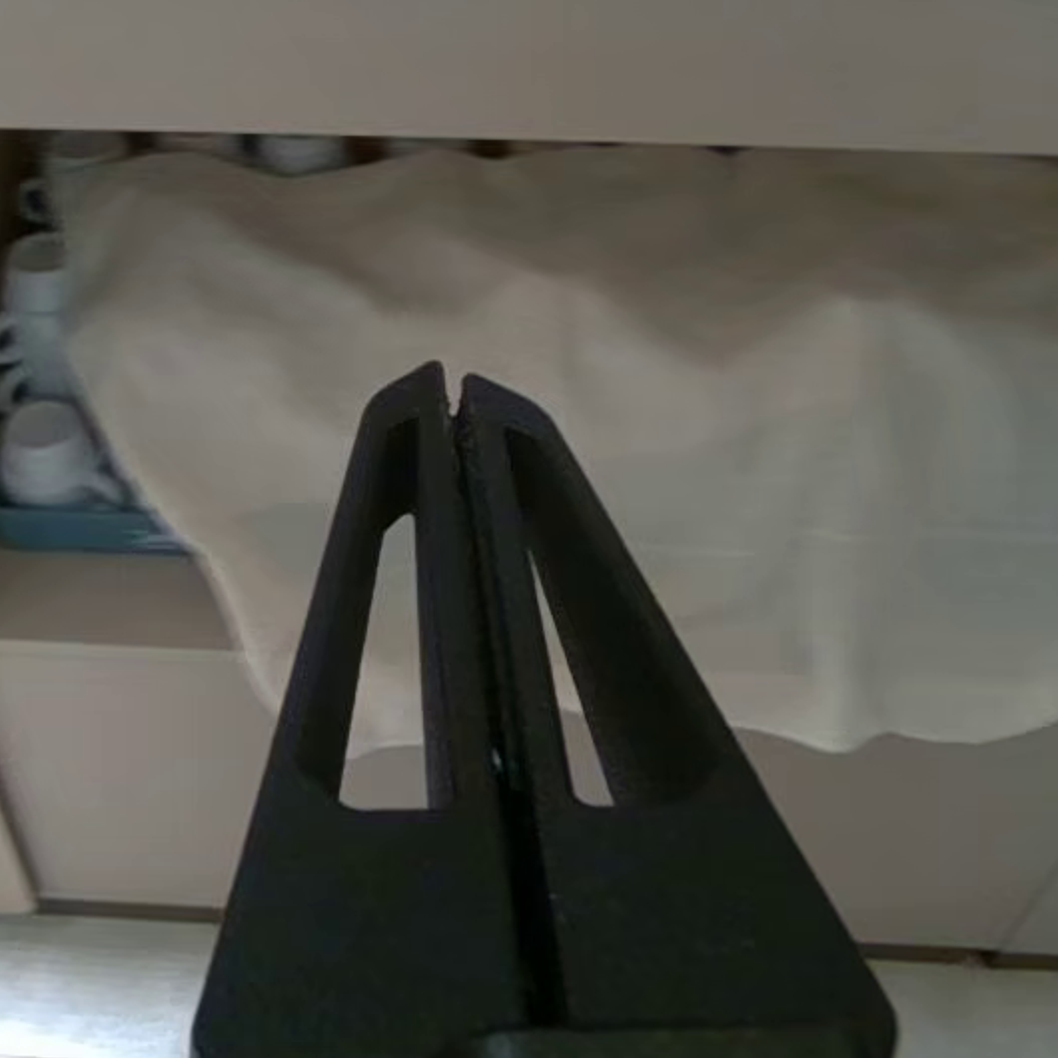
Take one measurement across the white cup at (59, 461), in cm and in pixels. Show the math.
Physical span ≈ 7.3 cm
Opposite edges: (59, 402), (59, 506)
Span in pixels = 506 − 402 = 104 px
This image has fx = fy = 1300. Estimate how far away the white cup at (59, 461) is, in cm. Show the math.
Depth = focal length × physical span ÷ span in pixels = 1300 × 7.3 ÷ 104 = 91.2 cm
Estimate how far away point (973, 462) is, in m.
0.82
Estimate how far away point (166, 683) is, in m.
0.90
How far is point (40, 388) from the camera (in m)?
0.93
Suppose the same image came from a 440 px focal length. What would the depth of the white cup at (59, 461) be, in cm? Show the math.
Depth = focal length × physical span ÷ span in pixels = 440 × 7.3 ÷ 104 = 30.9 cm
